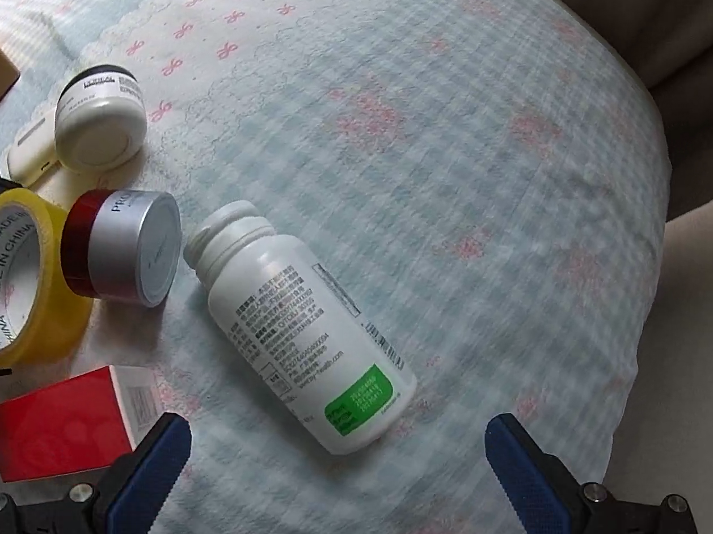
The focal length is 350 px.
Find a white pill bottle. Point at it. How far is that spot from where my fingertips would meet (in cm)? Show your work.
Where the fingertips would meet: at (338, 415), depth ≈ 12.9 cm
White pill bottle: at (289, 318), depth ≈ 11.8 cm
Forward = object depth − fingertip depth = 11.8 − 12.9 = -1.1 cm
Right of the fingertips ≈ -1.7 cm
Down from the fingertips ≈ -3.7 cm
Total distance = √(forward² + right² + down²) = √((-1.1)² + (-1.7)² + (-3.7)²) = 4.2 cm
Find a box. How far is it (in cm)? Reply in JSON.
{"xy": [72, 426], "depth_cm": 11.3}
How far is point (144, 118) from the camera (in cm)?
14.0
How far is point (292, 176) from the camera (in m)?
0.167
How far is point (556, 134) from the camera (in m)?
0.192
